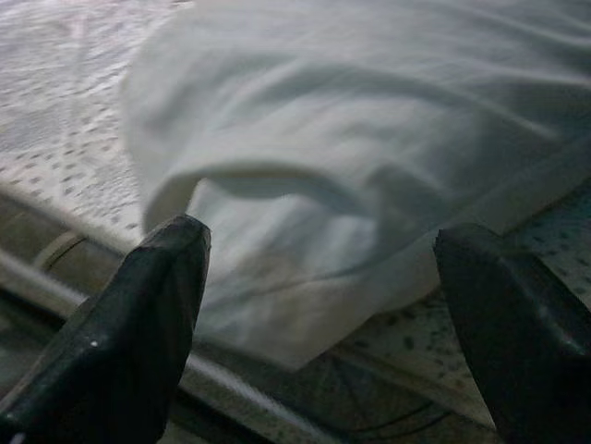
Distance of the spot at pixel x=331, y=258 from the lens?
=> The camera is 0.13 metres from the spot at pixel x=331, y=258.
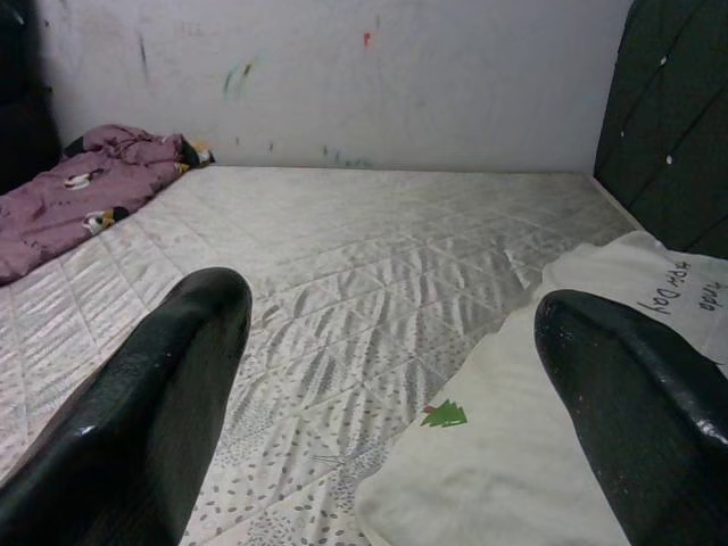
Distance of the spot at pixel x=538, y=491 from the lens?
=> The camera is 0.34 metres from the spot at pixel x=538, y=491.
